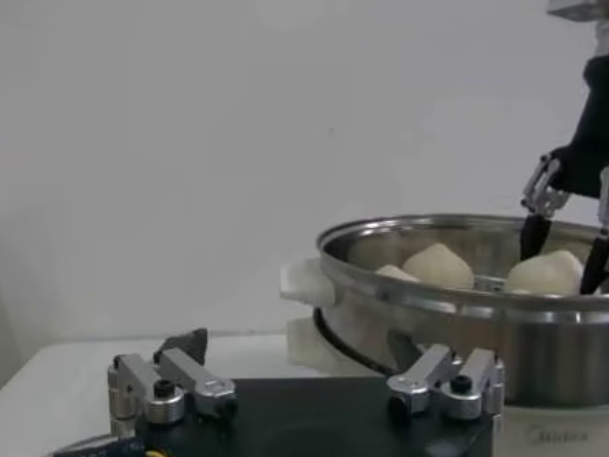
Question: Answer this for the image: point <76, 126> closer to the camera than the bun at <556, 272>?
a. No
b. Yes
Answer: a. No

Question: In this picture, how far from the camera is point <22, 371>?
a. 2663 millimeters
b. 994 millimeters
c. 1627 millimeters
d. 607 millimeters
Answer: d. 607 millimeters

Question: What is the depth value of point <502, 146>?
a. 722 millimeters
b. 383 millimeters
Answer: a. 722 millimeters

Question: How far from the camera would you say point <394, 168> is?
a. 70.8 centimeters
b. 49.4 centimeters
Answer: a. 70.8 centimeters

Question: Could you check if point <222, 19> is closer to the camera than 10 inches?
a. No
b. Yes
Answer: a. No

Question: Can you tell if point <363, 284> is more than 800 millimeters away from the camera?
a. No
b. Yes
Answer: a. No

